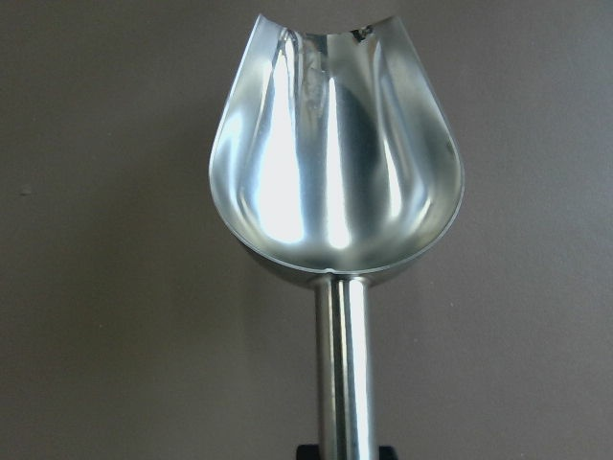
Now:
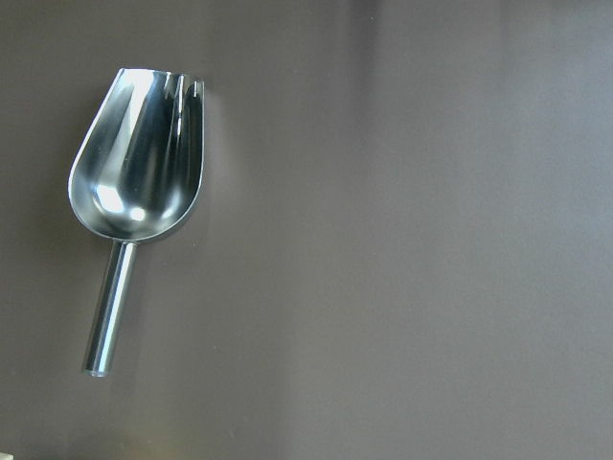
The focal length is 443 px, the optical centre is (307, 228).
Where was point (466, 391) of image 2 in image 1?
out of view
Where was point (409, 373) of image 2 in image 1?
out of view
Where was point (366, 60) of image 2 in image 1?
out of view
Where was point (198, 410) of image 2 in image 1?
out of view
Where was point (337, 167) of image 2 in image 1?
out of view
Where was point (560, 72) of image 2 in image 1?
out of view
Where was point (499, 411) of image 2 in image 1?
out of view
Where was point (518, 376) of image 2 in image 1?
out of view
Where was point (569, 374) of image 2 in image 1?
out of view
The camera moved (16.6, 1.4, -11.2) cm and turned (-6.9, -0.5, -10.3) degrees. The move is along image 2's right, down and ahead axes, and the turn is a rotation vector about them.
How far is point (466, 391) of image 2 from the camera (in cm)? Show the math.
In image 1: out of view, so can't triangulate
Estimated depth ≈ 34.2 cm
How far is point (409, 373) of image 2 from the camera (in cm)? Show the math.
In image 1: out of view, so can't triangulate
Estimated depth ≈ 34.5 cm
